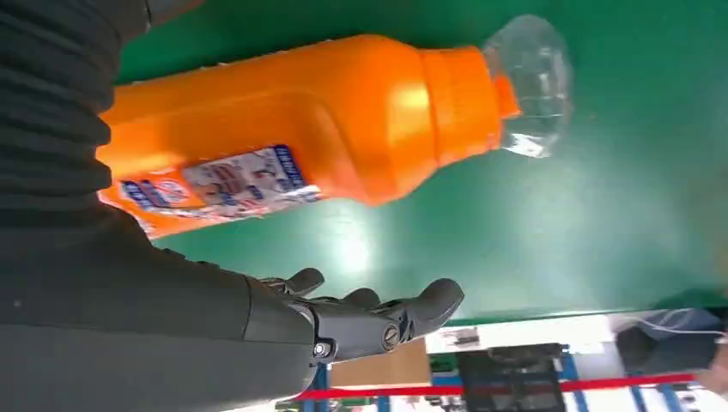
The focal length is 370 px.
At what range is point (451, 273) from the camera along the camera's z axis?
49.3cm

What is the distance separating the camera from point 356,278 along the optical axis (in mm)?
506

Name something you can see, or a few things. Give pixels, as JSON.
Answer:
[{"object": "bottle", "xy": [309, 129]}]

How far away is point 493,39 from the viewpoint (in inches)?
6.87

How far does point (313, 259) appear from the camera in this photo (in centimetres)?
43.4

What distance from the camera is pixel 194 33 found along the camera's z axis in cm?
17.0
